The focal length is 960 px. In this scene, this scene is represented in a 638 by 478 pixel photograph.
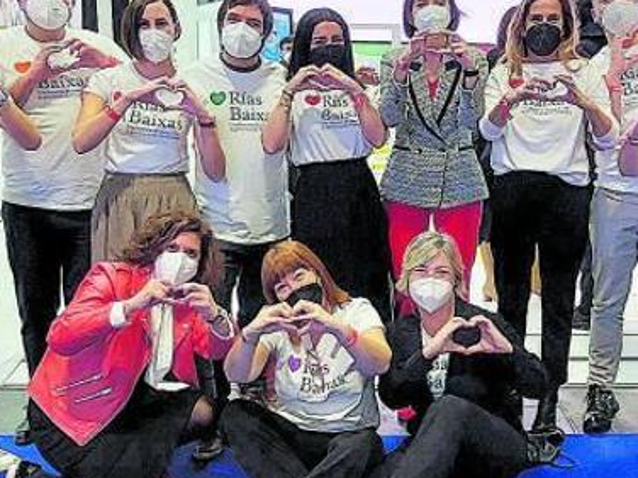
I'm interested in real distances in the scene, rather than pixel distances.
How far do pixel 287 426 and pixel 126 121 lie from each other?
1.13m

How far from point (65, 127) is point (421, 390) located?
144 cm

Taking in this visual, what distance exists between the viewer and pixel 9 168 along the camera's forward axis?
3298mm

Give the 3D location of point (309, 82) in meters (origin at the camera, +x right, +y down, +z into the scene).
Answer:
(-0.02, -0.50, 3.13)

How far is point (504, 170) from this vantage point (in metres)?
3.26

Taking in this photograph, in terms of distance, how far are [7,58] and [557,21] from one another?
1813 mm

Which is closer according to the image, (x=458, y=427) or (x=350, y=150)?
(x=458, y=427)

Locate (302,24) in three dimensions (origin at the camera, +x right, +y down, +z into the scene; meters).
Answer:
(-0.05, -0.71, 3.23)

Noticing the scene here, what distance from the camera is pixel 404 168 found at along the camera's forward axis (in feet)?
10.9

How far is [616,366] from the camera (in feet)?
11.7

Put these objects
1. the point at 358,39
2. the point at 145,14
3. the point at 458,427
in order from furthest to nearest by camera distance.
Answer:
the point at 358,39 > the point at 145,14 > the point at 458,427

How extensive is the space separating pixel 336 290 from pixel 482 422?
61 cm

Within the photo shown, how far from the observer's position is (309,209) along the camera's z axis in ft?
10.8

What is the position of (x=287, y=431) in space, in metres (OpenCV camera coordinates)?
(-0.09, 0.57, 2.89)

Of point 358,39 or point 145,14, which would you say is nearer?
point 145,14

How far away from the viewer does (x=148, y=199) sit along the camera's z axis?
10.4 ft

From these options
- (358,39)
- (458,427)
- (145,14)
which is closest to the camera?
(458,427)

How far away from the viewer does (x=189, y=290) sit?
2765mm

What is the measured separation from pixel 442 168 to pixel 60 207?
1262mm

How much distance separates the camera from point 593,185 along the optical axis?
344 centimetres

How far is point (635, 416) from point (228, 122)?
196 centimetres

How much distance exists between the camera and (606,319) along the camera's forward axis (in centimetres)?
350

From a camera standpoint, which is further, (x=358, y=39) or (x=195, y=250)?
(x=358, y=39)
